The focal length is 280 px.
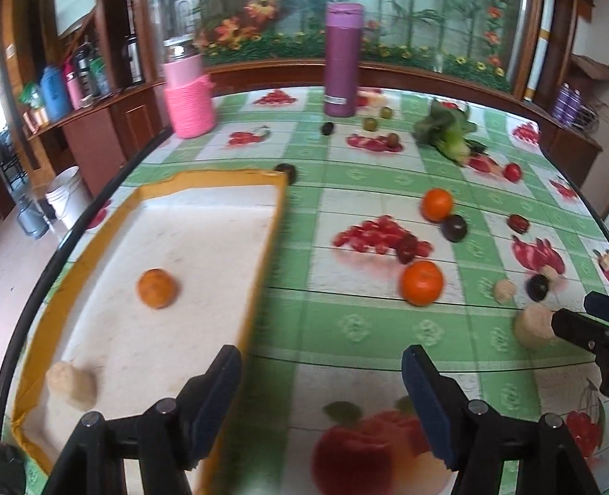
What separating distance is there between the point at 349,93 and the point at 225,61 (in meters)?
0.965

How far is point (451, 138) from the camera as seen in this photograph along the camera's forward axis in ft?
1.179

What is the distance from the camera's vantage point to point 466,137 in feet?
1.466

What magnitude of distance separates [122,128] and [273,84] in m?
0.783

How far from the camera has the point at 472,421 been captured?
0.195ft

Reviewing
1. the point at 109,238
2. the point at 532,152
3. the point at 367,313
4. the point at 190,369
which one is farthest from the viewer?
the point at 532,152

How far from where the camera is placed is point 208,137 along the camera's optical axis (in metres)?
0.434

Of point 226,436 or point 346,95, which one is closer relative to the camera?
point 226,436

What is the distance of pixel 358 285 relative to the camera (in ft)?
0.731

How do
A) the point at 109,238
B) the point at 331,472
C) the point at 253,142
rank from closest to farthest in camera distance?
the point at 331,472, the point at 109,238, the point at 253,142

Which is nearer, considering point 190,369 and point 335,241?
point 190,369

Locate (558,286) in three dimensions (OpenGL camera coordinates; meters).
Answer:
(0.276, -0.034, -0.213)

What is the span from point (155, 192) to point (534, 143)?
2.434 ft

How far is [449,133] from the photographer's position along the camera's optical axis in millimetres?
361

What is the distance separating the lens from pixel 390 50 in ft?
3.254

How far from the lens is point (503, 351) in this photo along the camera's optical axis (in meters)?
0.174

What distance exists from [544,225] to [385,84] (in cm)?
102.2

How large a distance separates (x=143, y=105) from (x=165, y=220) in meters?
1.270

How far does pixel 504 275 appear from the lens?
22.6 cm

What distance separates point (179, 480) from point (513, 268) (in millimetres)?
310

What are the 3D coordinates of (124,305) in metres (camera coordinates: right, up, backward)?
(-0.162, -0.047, -0.211)

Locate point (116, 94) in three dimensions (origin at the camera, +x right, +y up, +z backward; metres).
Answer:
(-0.978, 0.819, -1.067)

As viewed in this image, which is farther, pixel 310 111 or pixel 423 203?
pixel 310 111
